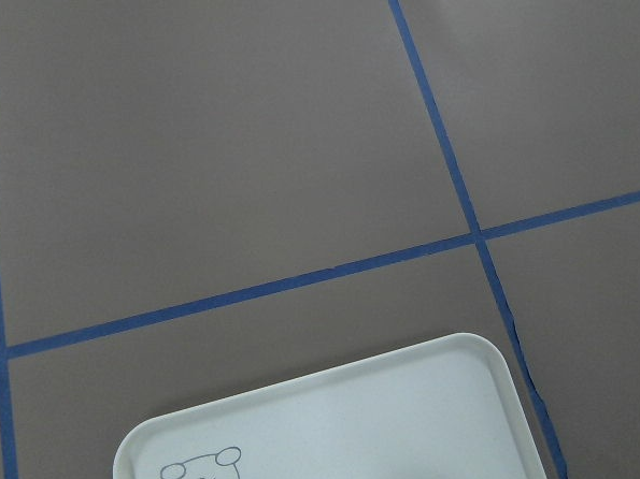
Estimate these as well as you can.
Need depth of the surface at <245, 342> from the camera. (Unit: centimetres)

I'd estimate 40.5 cm.

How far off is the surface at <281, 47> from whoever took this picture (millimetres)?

It's about 482 mm away.

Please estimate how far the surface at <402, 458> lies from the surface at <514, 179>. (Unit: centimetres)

roughly 26.2 cm

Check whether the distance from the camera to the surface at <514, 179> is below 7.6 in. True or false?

False.

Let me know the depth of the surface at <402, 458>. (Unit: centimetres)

Somewhere near 38.7 cm.

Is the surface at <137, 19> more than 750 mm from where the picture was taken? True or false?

False.

